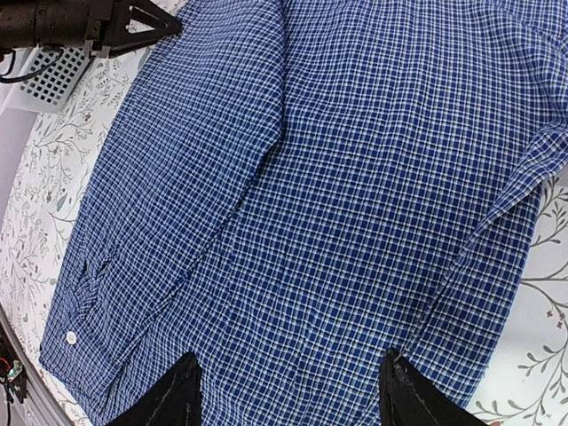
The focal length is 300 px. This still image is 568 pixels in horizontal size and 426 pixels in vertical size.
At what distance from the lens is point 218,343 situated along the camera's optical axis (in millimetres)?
188

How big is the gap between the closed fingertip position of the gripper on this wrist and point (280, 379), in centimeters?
9.2

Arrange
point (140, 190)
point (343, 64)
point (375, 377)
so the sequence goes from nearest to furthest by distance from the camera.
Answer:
point (375, 377)
point (343, 64)
point (140, 190)

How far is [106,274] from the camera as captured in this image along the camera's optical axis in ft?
0.75

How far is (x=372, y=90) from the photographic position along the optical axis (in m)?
0.18

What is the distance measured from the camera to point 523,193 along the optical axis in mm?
127

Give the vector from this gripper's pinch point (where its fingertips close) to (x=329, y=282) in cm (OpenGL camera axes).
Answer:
(2.4, 1.1, -7.8)

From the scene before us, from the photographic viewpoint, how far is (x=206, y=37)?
0.25 m

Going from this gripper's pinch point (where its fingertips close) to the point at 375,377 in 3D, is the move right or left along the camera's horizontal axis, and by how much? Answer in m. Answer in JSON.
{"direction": "right", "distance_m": 0.050}

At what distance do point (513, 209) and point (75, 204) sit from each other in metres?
0.41

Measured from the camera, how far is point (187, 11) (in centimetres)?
26.8

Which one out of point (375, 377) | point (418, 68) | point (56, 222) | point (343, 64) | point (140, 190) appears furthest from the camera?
point (56, 222)

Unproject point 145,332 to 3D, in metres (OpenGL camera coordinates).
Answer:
(-0.114, -0.098, -0.215)

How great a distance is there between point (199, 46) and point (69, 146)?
24.6 centimetres

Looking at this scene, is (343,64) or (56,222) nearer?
(343,64)

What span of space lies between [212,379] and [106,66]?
42.3cm

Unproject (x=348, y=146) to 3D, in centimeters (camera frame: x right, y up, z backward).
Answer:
(3.9, 4.0, -18.3)

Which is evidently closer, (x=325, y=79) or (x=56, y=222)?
(x=325, y=79)

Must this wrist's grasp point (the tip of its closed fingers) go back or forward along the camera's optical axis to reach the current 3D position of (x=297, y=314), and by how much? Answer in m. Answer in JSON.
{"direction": "forward", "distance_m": 0.082}

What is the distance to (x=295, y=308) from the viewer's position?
0.18 meters

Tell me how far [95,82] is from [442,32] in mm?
436

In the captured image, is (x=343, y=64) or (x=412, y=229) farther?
(x=343, y=64)

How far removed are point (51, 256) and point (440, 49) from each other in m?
0.46

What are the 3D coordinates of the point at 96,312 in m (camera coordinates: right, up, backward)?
(-0.172, -0.092, -0.228)

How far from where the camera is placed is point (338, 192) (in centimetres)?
18.1

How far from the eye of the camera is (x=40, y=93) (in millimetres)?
324

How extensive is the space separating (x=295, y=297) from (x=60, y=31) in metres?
0.31
